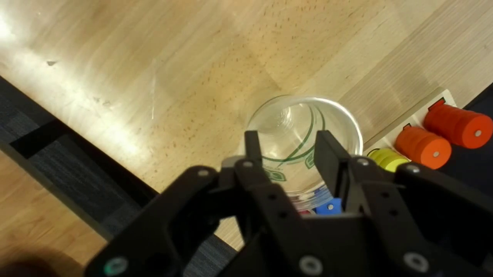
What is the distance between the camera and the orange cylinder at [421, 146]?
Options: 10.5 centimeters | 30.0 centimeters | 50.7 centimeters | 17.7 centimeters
30.0 centimeters
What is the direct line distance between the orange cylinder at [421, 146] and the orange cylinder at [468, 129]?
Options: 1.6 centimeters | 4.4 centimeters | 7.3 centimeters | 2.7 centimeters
4.4 centimeters
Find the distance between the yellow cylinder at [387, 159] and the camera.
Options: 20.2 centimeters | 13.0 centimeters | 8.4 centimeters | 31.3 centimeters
31.3 centimeters
